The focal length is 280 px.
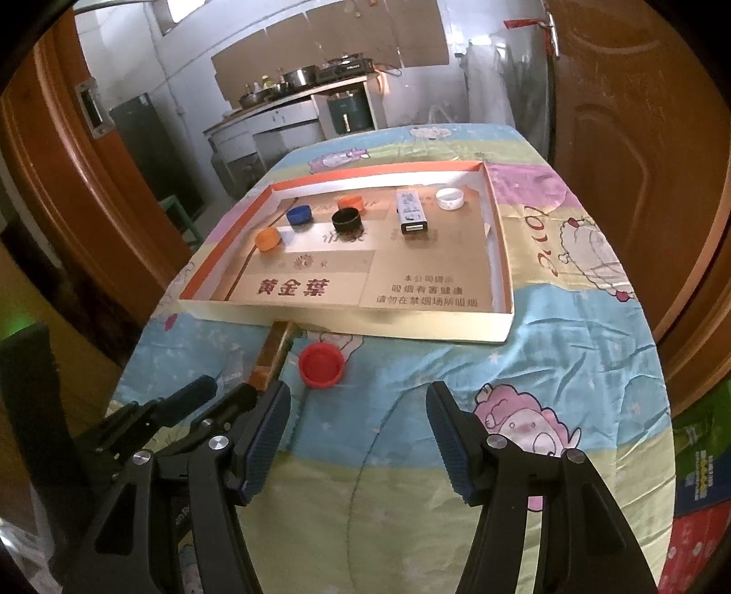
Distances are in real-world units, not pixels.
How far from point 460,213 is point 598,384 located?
0.208 m

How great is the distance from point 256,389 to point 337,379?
0.183 feet

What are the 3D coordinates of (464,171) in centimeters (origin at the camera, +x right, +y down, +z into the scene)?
(12.4, -16.8, 28.9)

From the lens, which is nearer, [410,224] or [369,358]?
[369,358]

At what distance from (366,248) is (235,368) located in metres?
0.160

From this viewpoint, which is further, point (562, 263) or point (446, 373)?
point (562, 263)

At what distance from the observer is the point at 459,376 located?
16.6 centimetres

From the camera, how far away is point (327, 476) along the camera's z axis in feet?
0.483

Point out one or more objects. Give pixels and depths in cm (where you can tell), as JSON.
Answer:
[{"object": "red cap", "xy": [321, 366], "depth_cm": 18.7}, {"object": "small white box", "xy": [411, 213], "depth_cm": 25.8}, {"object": "shallow cardboard tray", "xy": [389, 327], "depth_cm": 18.7}, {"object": "white cap", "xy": [450, 199], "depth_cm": 26.9}, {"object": "coloured carton", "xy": [699, 526]}, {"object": "gold box", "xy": [274, 354], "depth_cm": 19.5}]

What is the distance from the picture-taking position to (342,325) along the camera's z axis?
20.0cm

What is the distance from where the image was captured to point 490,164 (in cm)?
33.8

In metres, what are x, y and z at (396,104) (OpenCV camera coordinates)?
(0.256, -1.480, 1.592)

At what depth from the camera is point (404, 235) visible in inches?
10.28

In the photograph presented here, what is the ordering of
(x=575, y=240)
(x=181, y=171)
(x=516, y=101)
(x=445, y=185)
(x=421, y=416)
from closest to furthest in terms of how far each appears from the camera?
(x=421, y=416) → (x=575, y=240) → (x=445, y=185) → (x=516, y=101) → (x=181, y=171)

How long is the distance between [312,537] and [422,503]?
0.220 ft

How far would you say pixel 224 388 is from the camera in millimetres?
207

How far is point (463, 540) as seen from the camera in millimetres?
105

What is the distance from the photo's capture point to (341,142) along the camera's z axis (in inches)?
21.70
